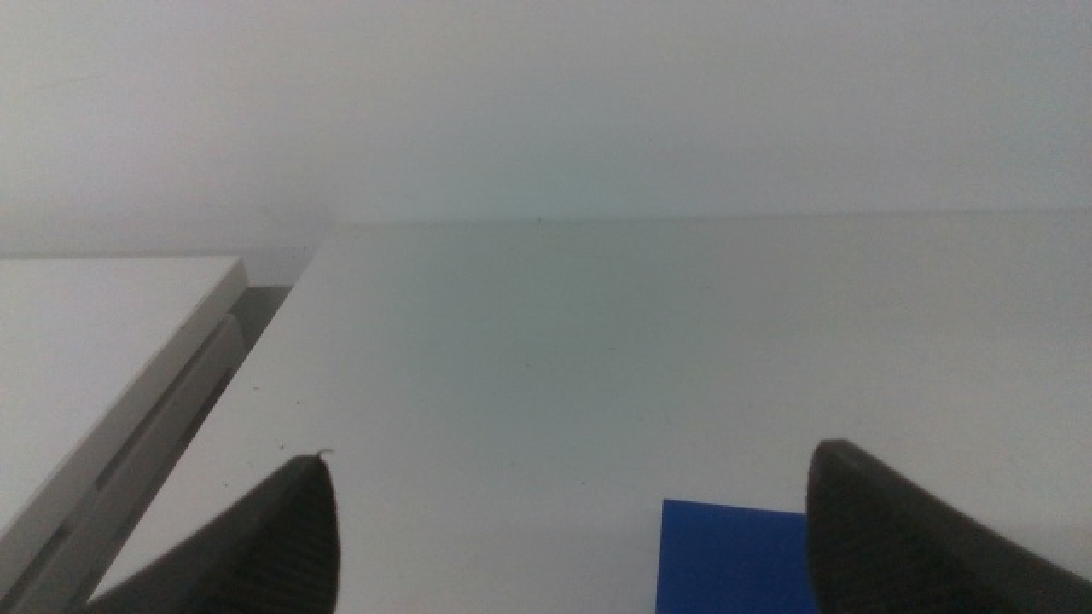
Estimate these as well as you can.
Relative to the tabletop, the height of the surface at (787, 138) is six centimetres.
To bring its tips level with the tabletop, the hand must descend seventeen centimetres.
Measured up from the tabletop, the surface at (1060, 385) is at zero centimetres.
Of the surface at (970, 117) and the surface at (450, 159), the surface at (970, 117) is higher.
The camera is twenty-six centimetres above the tabletop.
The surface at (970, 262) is zero centimetres above the tabletop.
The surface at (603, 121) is eight centimetres above the tabletop.
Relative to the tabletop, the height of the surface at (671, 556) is five centimetres.
